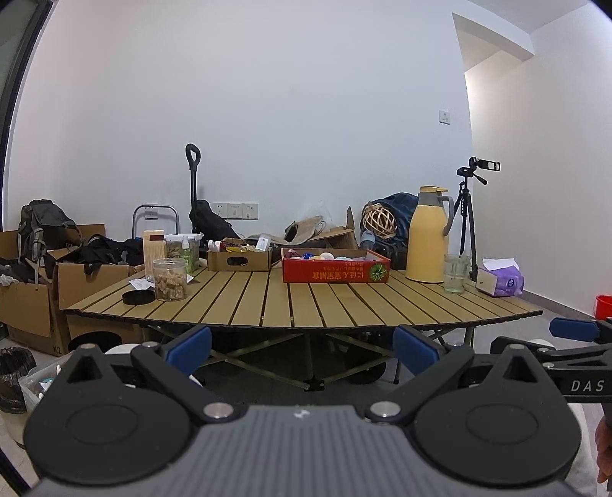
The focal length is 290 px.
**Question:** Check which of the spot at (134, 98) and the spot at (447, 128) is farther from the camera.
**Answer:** the spot at (447, 128)

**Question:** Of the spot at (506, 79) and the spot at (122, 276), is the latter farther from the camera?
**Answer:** no

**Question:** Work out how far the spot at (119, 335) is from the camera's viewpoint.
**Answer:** ~0.86 m

